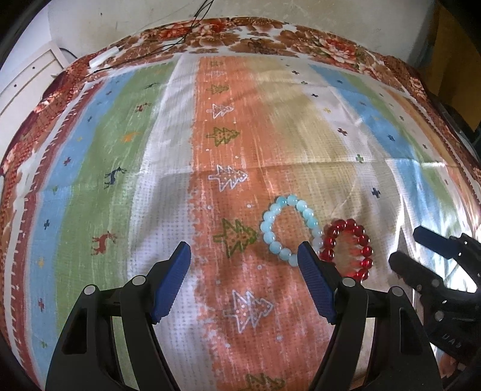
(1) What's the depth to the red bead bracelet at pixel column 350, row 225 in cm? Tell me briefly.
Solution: Approximately 17.4 cm.
